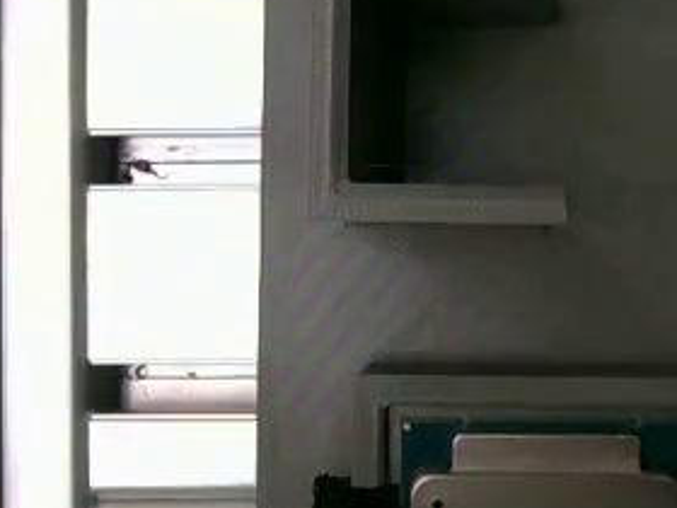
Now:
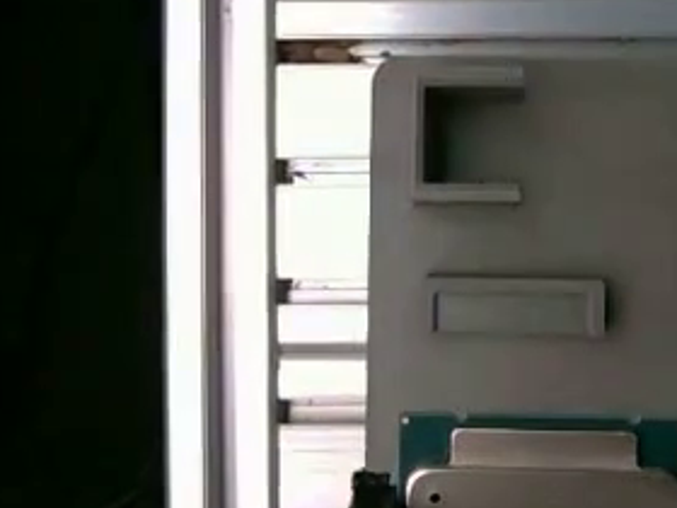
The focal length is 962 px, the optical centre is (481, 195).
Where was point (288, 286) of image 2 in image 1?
[120, 376]
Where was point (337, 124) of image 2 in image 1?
[205, 70]
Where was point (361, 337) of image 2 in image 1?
[247, 472]
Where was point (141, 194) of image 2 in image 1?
hidden
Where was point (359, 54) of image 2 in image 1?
out of view
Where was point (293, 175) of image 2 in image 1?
[131, 168]
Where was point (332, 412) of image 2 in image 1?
out of view
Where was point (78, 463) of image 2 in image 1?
hidden
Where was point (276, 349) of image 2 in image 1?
[90, 493]
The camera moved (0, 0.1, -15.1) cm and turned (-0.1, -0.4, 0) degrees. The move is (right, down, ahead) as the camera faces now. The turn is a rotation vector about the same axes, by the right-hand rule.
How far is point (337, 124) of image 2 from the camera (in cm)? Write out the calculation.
In image 1: (205, 70)
Lens distortion: small
With the camera's turn undone = (205, 70) rotated by (0.1, 0.4, 0) degrees = (212, 69)
Disparity in x = 212 - 337 = -125 px
Pixels from centre = 212 - 481 = -269 px
Depth = (focal length * move right - pixels from centre * move ahead) / disparity = (962 * 0 - (-269) * (-15.1)) / (-125) = (0 - 4061.9) / (-125) = -4061.9 / (-125) = 32.5 cm
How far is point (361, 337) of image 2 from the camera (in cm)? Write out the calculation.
In image 1: (247, 472)
Lens distortion: small
With the camera's turn undone = (247, 472) rotated by (0.1, 0.4, 0) degrees = (254, 470)
Disparity in y = 470 - 337 = 133 px
Pixels from centre = 470 - 195 = 275 px
Depth = (focal length * move down - pixels from centre * move ahead) / disparity = (962 * 0.1 - 275 * (-15.1)) / 133 = (96.2 - (-4152.5)) / 133 = 4248.7 / 133 = 31.9 cm
